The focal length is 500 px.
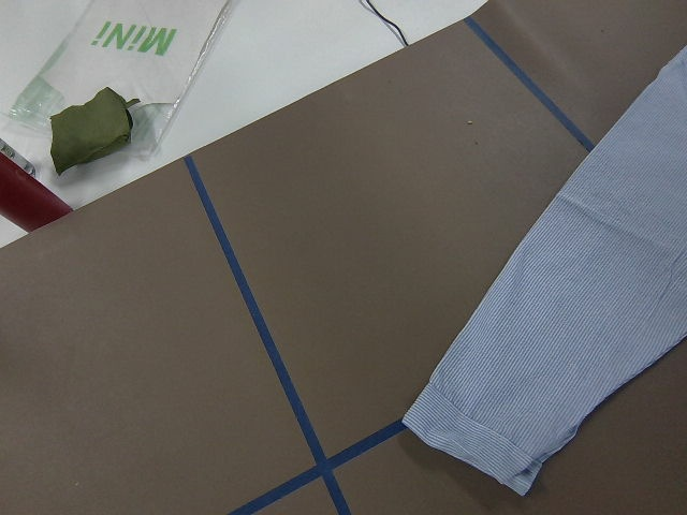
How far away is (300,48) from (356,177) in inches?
14.10

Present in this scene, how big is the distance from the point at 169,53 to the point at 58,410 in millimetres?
610

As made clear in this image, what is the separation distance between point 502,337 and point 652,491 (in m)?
0.167

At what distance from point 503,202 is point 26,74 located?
855 millimetres

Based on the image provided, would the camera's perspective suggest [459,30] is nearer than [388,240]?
No

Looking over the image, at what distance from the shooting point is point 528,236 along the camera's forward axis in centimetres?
50.9

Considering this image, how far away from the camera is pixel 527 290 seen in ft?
1.599

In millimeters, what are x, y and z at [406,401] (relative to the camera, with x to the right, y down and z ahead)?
(57, 131, 461)

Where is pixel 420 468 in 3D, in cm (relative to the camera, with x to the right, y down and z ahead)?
(6.6, 18.2, 43.6)

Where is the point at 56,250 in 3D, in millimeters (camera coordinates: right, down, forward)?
(-339, -12, 588)

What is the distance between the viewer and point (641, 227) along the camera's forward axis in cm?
49.6

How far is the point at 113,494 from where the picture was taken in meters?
0.464

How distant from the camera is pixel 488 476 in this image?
42.6 centimetres

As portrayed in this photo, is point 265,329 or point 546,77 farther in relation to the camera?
point 546,77

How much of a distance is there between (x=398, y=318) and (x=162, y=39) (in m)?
0.684

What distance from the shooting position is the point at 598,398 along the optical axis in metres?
0.435

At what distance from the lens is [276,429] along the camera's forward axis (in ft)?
1.531

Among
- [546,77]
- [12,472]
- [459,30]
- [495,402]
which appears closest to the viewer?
[495,402]

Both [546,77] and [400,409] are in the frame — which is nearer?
[400,409]

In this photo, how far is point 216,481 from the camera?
45.5 cm

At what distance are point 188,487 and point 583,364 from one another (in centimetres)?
37.6

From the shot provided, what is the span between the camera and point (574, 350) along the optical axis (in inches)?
17.95

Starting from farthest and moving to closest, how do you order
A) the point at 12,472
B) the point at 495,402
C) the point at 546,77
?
1. the point at 546,77
2. the point at 12,472
3. the point at 495,402
